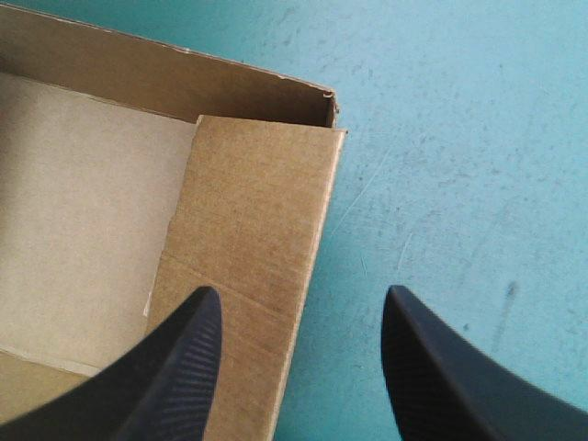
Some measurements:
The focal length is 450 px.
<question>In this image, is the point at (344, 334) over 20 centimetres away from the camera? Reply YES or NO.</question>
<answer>YES</answer>
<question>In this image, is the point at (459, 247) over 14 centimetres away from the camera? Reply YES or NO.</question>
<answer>YES</answer>
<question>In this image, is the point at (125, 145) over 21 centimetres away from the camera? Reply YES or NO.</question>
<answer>YES</answer>
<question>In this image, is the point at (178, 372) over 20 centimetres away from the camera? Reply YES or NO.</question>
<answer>NO</answer>
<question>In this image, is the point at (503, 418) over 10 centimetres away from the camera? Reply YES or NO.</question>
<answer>NO</answer>
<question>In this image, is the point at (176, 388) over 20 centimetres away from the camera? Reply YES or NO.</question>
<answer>NO</answer>
